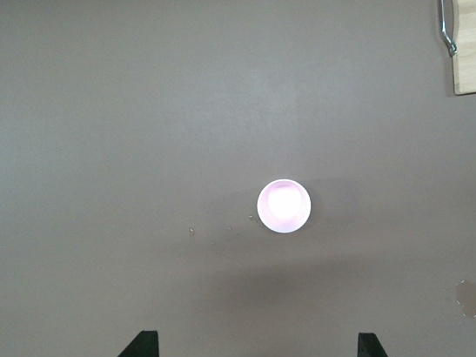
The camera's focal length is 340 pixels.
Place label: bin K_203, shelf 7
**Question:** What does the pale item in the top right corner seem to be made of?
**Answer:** Wood, with a metal piece

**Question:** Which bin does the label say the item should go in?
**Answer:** The label says it should go in bin K_203.

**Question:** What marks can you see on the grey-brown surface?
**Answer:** A few wet-looking spots

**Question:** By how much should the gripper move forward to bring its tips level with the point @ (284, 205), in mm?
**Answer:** Around 387 mm forward.

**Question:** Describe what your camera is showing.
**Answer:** A small round pale pink or white object sits on a plain grey-brown surface with a few wet-looking spots, with part of a light wooden item with a metal piece at the top right and two dark gripper tips at the bottom edge.

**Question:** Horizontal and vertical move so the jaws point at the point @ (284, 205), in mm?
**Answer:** Shift 14 mm to the right and 39 mm up.

